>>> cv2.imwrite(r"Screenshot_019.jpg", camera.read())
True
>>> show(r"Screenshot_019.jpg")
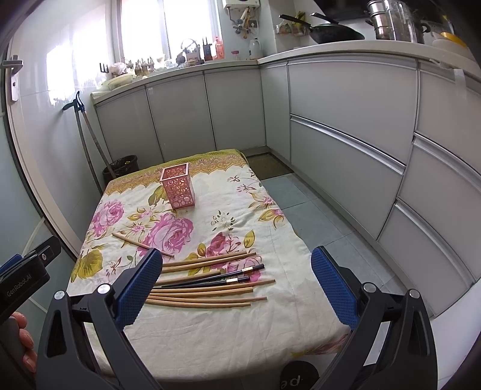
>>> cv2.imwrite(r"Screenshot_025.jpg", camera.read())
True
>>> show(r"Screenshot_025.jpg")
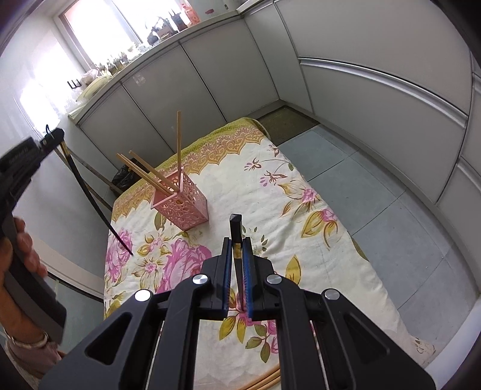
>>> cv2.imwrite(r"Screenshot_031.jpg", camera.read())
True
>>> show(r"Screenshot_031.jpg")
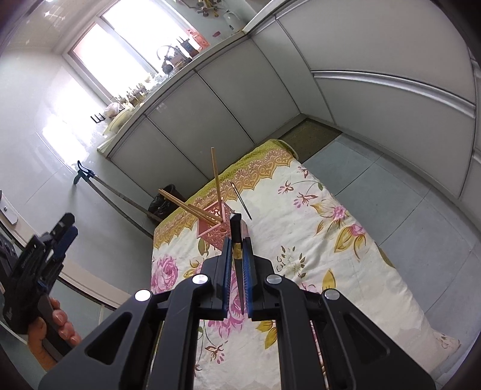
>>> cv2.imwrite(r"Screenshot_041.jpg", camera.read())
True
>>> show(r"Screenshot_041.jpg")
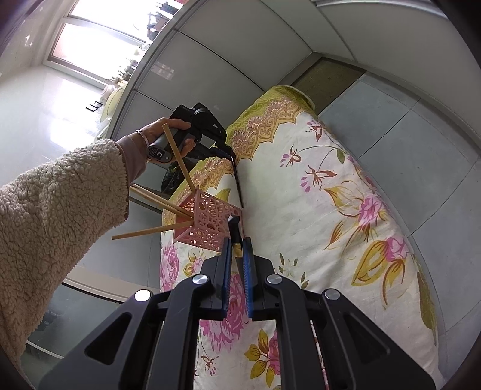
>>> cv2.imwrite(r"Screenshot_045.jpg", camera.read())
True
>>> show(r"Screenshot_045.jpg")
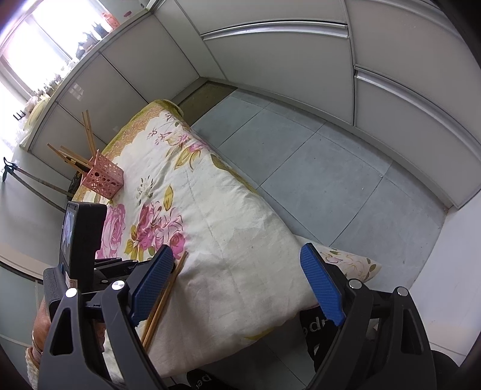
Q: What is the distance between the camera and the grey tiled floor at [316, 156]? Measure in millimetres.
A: 577 mm.
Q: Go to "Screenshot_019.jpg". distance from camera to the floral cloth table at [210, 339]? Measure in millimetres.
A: 219 mm.
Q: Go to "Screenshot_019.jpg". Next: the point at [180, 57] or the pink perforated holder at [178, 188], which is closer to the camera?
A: The pink perforated holder at [178, 188].
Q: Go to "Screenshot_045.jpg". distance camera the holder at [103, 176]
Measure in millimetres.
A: 364 mm.
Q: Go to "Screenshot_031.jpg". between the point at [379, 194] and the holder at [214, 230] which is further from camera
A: The point at [379, 194].
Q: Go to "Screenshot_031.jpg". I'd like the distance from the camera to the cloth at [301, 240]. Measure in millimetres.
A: 336 mm.
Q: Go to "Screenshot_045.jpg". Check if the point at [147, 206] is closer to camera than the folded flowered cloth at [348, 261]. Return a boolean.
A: False
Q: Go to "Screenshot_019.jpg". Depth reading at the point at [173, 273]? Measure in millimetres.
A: 334 mm.
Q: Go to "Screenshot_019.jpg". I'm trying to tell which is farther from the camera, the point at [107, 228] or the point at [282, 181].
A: The point at [282, 181].
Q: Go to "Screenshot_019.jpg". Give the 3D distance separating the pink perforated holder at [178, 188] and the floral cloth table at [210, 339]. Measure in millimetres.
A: 372 mm.
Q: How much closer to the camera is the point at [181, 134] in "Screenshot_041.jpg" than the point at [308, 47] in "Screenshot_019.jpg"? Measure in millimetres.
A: 216 mm.
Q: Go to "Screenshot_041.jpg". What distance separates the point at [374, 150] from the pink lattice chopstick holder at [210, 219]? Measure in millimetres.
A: 540 mm.
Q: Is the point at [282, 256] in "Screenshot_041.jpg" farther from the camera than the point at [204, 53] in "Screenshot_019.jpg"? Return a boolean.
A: False
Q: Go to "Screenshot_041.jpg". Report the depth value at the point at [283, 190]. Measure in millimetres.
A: 287 mm.
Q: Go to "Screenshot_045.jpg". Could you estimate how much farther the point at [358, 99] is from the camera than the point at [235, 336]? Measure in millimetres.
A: 195 mm.
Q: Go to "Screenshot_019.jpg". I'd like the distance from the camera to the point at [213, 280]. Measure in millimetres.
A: 312 mm.
